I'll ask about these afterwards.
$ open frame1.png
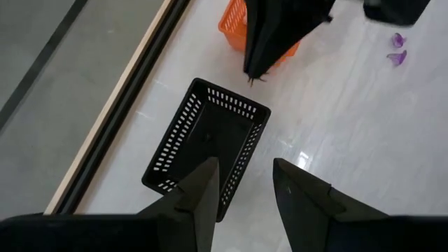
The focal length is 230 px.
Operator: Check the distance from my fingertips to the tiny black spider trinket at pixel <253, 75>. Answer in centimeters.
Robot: 12.6
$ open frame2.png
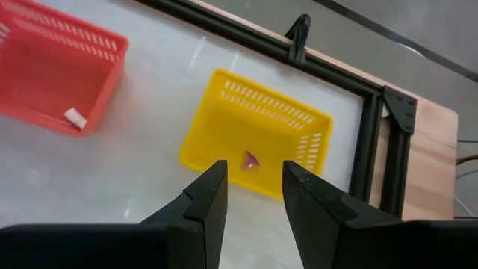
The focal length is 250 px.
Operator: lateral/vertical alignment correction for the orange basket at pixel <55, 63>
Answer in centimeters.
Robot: left by 22.6, up by 3.2
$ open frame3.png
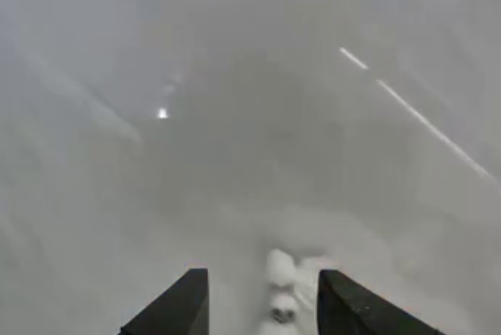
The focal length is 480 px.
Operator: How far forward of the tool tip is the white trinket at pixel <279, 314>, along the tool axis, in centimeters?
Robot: 7.0
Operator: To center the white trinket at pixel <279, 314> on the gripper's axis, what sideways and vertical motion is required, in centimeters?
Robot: right by 0.9, down by 4.8
